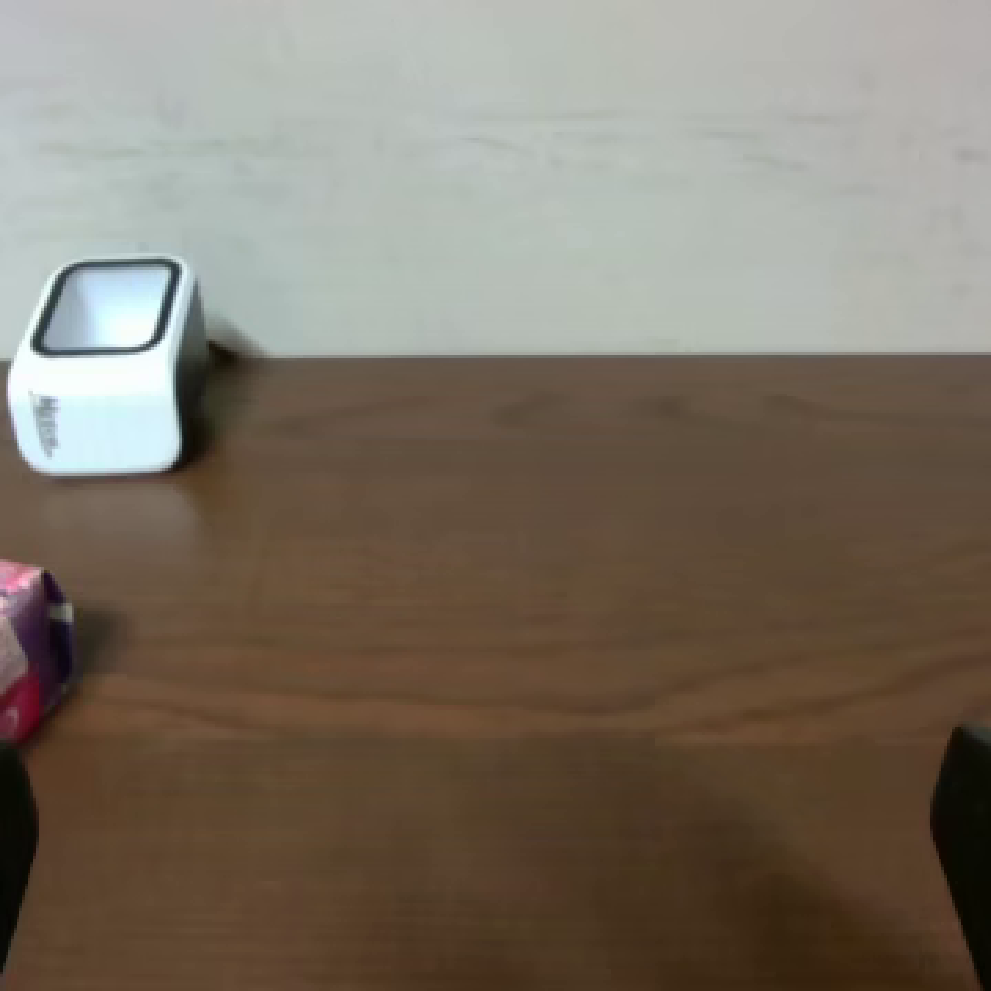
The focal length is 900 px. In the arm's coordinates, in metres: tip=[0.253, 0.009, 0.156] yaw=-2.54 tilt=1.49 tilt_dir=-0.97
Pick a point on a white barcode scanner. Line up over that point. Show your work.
White barcode scanner: pixel (108, 370)
Where the gripper would land: below the image
Offset right in the image ≈ -0.191 m
Offset up in the image ≈ 0.361 m
Image right, in the arm's axes = (cos(yaw), sin(yaw)) = (cos(-2.54), sin(-2.54)) = (-0.824, -0.566)
Image up, in the arm's axes = (-sin(yaw), cos(yaw)) = (0.566, -0.824)
Move = offset right × image right + offset up × image up = -0.191 × (-0.824, -0.566) + 0.361 × (0.566, -0.824) = (0.362, -0.189) m
Goal = tip + move = (0.253, 0.009) + (0.362, -0.189) = (0.615, -0.180) m
Length of the move = √(0.362² + (-0.189)²) = 0.408 m
Lined up before moving (within 0.02 m)? 0.408 ≥ 0.02, so no
